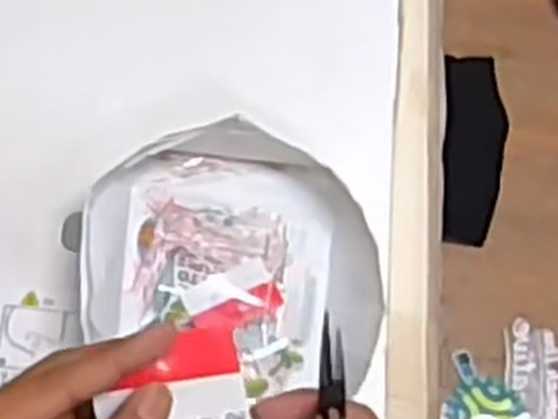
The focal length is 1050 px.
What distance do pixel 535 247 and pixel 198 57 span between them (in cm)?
32.0

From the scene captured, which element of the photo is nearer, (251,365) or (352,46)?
(251,365)

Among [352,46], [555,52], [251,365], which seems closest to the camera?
[251,365]

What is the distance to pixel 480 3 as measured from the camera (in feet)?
2.978

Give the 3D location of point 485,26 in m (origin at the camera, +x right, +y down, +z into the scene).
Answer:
(0.173, -0.155, 0.904)

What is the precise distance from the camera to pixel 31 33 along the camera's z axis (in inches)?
26.58

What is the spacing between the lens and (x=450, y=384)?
809 mm

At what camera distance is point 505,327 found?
2.698ft

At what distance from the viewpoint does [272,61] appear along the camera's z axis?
2.256ft

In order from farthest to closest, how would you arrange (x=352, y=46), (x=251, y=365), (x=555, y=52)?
(x=555, y=52), (x=352, y=46), (x=251, y=365)

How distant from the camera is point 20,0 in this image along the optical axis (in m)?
0.677

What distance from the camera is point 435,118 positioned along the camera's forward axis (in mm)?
698

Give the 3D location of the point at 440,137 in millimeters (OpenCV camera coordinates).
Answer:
(103, -47, 694)

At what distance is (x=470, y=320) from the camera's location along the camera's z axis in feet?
2.695

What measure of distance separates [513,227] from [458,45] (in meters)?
0.161

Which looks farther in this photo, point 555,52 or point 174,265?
point 555,52

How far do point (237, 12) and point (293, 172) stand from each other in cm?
12.0

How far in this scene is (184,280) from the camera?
0.614 metres

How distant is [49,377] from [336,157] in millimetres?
307

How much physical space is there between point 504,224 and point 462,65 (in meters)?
0.136

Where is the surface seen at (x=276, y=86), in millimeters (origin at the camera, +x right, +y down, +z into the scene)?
(-1, -80, 683)

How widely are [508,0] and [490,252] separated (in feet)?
0.730
